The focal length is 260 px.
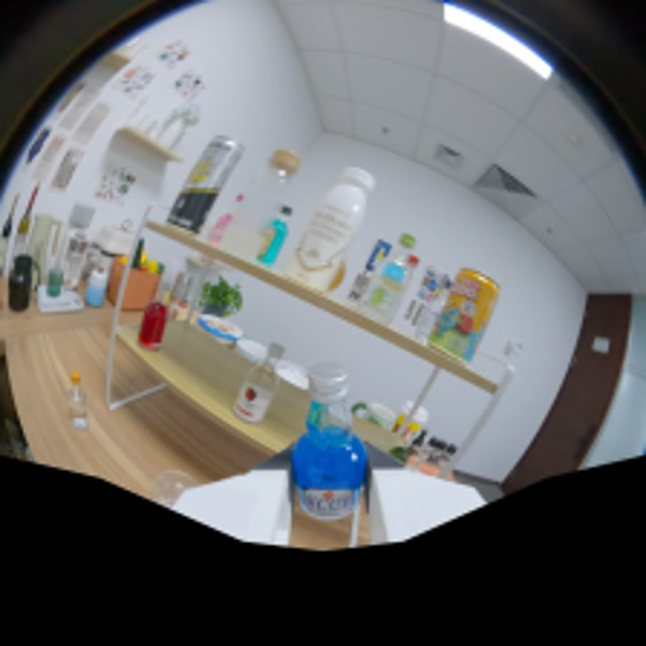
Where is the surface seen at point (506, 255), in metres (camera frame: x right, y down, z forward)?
(1.704, -0.649, 1.819)

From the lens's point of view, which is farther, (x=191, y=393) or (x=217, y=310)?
(x=217, y=310)

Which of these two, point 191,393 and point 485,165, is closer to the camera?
point 191,393

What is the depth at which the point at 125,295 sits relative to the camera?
0.631 m

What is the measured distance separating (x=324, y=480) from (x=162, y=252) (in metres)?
1.438

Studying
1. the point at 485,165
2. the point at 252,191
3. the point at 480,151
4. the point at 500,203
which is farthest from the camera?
the point at 500,203

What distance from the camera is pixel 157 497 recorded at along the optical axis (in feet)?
0.596

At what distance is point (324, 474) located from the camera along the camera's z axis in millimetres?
97

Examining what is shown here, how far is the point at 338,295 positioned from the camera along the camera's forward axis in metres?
2.071

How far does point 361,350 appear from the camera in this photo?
6.790ft

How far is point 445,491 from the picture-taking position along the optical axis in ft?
0.212

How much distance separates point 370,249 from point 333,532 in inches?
78.73

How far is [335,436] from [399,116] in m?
2.169

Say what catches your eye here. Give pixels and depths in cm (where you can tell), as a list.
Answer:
- silver cap (330, 379): 9.1 cm
- wooden tabletop (87, 367)

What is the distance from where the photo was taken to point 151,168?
2.475ft

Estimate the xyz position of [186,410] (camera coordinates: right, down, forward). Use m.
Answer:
(-0.282, 0.177, 0.442)

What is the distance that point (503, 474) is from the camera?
1.918m

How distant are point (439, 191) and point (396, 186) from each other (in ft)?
1.351
